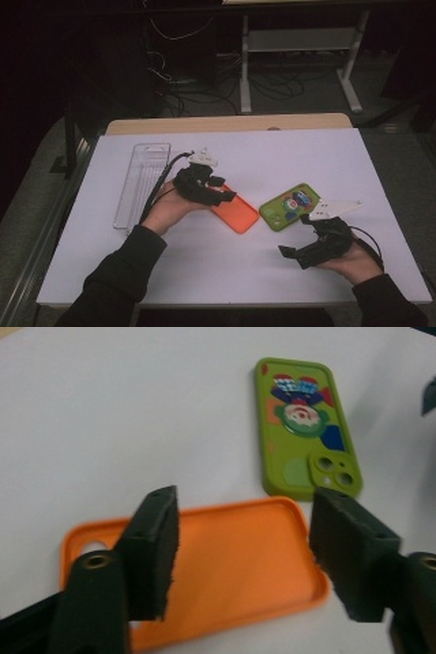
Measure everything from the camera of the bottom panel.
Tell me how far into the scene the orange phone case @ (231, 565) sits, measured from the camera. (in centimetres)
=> It's about 18.7 centimetres away.
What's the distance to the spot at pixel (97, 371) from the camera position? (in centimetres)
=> 26.5 centimetres.
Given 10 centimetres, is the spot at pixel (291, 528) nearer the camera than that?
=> No.
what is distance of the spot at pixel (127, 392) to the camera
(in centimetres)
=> It's about 25.5 centimetres away.
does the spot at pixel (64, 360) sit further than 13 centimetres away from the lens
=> Yes.
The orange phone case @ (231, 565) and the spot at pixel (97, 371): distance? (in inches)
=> My estimate is 8.2 inches.
